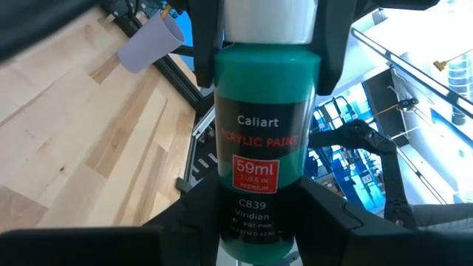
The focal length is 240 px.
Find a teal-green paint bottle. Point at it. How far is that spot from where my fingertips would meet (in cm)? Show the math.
Where the fingertips would meet: at (260, 177), depth ~ 11.0 cm
Teal-green paint bottle: at (267, 76), depth ~ 6.7 cm
Ahead = object depth - fingertip depth = 6.7 - 11.0 = -4.3 cm
Right of the fingertips ~ -0.2 cm
Down from the fingertips ~ -3.5 cm
Total distance = sqrt(ahead**2 + right**2 + down**2) = sqrt((-4.3)**2 + (-0.2)**2 + (-3.5)**2) = 5.5 cm
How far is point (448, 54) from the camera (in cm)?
269.5
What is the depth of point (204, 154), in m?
0.793
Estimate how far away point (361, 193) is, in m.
4.599
